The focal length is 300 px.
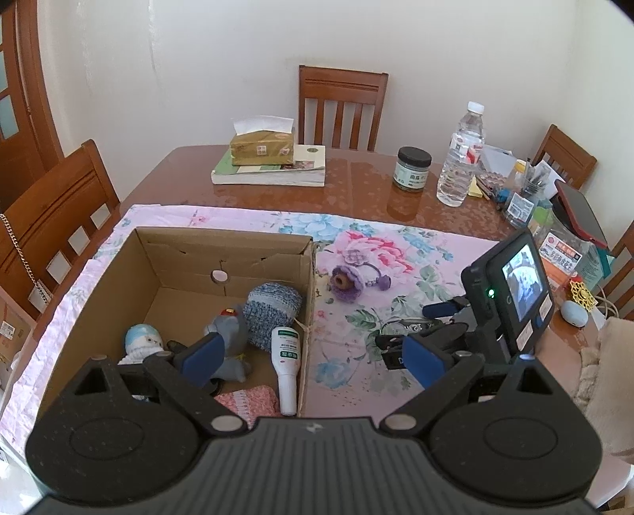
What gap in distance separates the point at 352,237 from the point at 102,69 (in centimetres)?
169.0

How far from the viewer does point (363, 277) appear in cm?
41.0

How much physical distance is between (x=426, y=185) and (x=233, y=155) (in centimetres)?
42.1

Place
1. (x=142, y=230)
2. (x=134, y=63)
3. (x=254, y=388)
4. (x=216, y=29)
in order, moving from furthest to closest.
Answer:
(x=134, y=63), (x=216, y=29), (x=142, y=230), (x=254, y=388)

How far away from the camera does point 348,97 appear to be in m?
1.122

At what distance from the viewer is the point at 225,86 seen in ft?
3.820

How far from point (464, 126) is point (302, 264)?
41.0 centimetres

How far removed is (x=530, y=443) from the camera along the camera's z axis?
4.3cm

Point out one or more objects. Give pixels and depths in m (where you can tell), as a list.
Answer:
- tape (396, 328)
- water bottle (461, 158)
- dark-lidded jar (412, 168): 0.544 m
- white bottle (287, 356): 0.288 m
- cardboard box (221, 235): 0.307 m
- blue knitted ball (272, 309): 0.318 m

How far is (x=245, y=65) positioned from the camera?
1087 millimetres

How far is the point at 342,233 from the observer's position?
0.475 metres

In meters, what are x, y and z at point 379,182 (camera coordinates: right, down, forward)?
(0.141, -0.179, 0.601)

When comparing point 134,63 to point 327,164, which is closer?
point 327,164

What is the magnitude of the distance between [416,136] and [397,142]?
10.1 cm

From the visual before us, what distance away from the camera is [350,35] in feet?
3.159

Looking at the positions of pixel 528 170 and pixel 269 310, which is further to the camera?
pixel 528 170

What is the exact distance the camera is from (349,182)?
0.593 meters

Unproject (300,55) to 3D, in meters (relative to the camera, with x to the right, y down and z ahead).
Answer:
(-0.053, -0.924, 1.049)
